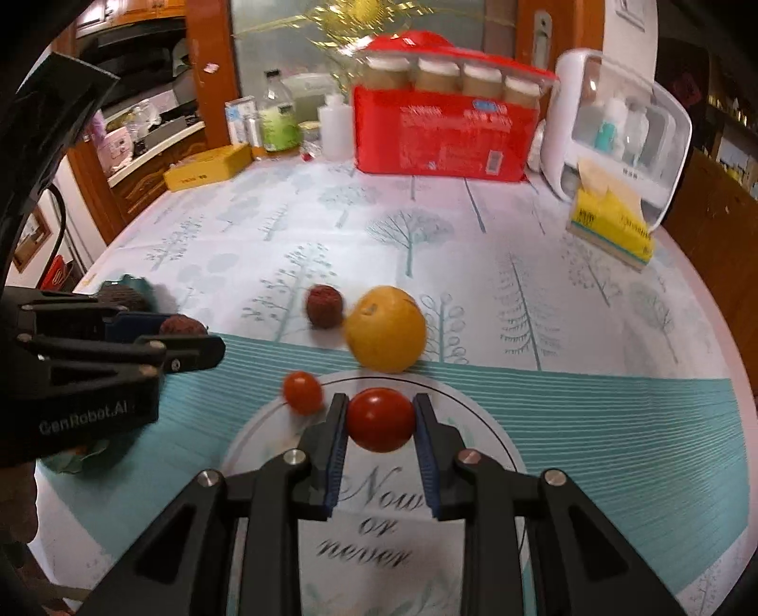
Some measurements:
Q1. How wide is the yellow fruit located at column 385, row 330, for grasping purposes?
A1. 49 mm

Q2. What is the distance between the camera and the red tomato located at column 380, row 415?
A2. 102 mm

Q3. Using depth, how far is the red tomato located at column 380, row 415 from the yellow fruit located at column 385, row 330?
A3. 73 mm

